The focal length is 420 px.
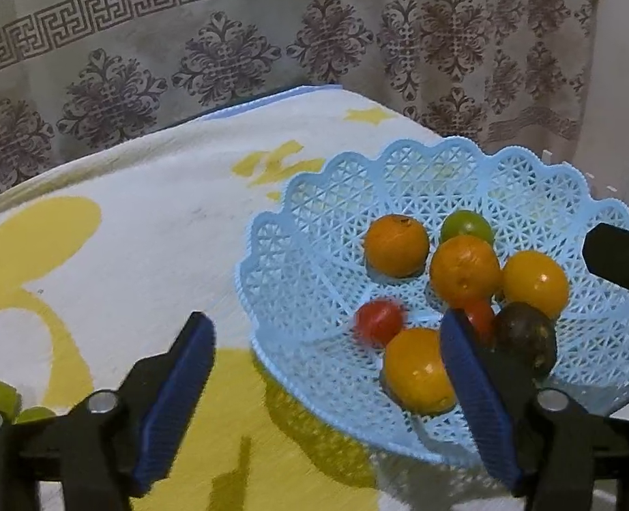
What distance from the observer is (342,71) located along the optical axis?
1.900 ft

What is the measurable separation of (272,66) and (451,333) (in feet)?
1.655

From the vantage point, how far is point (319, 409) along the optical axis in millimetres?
134

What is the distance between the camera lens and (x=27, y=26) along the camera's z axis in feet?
1.096

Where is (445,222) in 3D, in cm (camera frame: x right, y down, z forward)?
(7.8, -1.9, 24.4)

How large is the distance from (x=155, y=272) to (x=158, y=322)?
0.045 metres

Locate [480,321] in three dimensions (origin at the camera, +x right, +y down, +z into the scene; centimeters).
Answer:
(7.9, 3.3, 18.9)

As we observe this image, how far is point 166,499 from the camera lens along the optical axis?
17.0cm

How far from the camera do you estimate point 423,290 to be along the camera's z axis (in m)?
0.239

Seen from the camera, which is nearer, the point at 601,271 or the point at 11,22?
the point at 601,271

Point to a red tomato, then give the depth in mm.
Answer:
(377, 322), 204 mm

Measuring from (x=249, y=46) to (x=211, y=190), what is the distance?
264mm

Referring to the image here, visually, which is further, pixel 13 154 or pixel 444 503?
pixel 13 154

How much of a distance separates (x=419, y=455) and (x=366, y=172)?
0.620 feet

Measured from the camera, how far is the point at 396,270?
0.238 metres

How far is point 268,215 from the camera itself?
0.732 ft

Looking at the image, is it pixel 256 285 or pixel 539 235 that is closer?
pixel 256 285

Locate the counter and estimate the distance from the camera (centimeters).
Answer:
(112, 250), 30.6 centimeters

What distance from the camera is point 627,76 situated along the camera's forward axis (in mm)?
654
